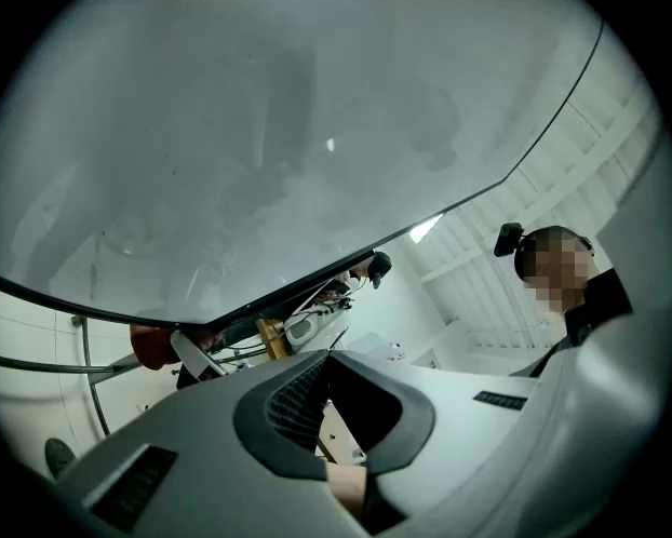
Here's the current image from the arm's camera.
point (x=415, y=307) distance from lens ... 237.2 cm
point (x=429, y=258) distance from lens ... 243.1 cm
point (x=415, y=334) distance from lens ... 225.9 cm
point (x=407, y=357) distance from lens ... 213.0 cm
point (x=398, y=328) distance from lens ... 224.9 cm
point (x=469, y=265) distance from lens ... 178.2 cm
